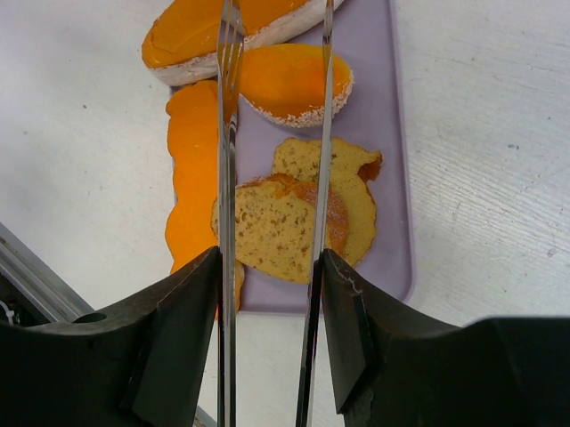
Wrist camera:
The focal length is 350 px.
Question: Please identify which of the surface at [44, 181] and the slice at [277, 238] is nearest the camera.
Answer: the slice at [277, 238]

Question: Check which of the surface at [83, 167] and the surface at [514, 307] is farther from the camera.
Answer: the surface at [83, 167]

Question: Quick one: depth of the surface at [334, 205] (inches)?
Answer: about 10 inches

